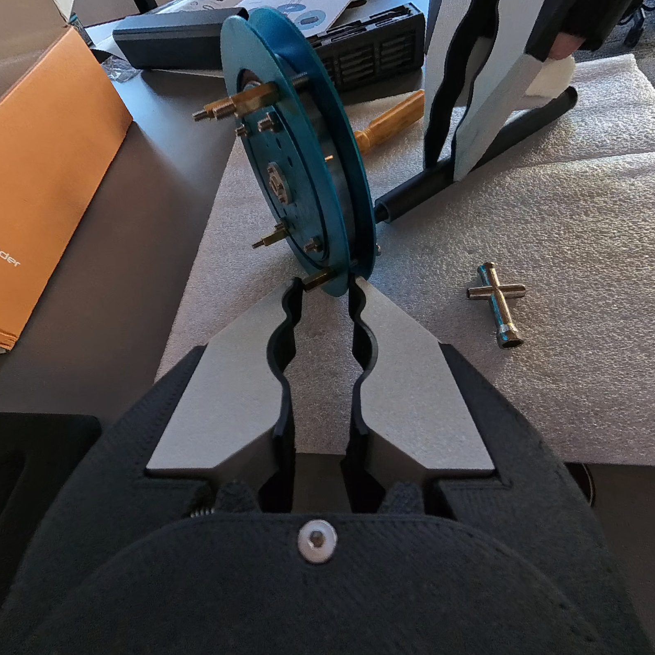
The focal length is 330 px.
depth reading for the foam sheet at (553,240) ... 0.178 metres
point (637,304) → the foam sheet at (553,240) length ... 0.049 metres
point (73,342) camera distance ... 0.218 metres
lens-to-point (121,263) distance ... 0.246 metres
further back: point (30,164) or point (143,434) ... Point (30,164)
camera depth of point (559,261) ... 0.171 metres
